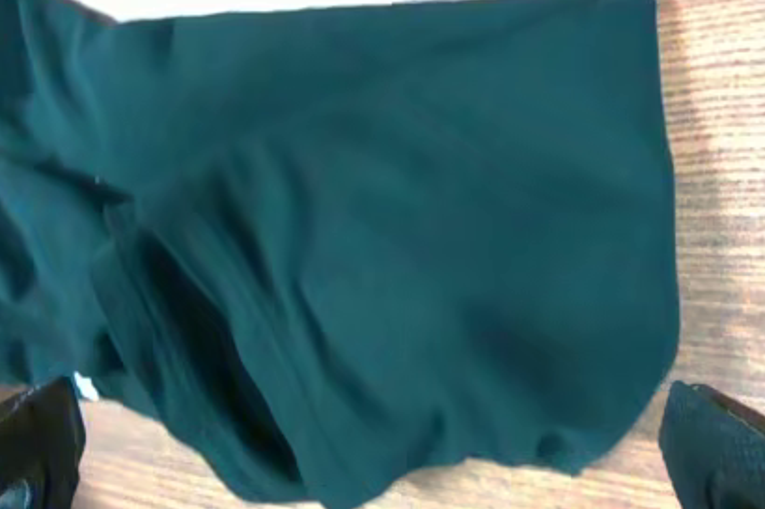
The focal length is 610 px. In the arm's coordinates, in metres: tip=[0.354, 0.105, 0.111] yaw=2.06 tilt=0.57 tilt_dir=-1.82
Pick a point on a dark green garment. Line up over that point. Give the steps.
Dark green garment: at (303, 219)
Where the gripper would land: (536, 280)
Offset right in the picture: about -0.085 m
Offset up in the picture: about 0.016 m
Picture right, in the arm's axes = (cos(yaw), sin(yaw)) = (cos(2.06), sin(2.06)) = (-0.470, 0.883)
Picture up, in the arm's axes = (-sin(yaw), cos(yaw)) = (-0.883, -0.470)
Move = offset right * picture right + offset up * picture up = -0.085 * (-0.470, 0.883) + 0.016 * (-0.883, -0.470) = (0.026, -0.083) m
Goal = tip + move = (0.354, 0.105) + (0.026, -0.083) = (0.380, 0.022) m
Distance to move = sqrt(0.026^2 + (-0.083)^2) = 0.087 m
Lined up before moving (within 0.02 m)? 0.087 >= 0.02, so no
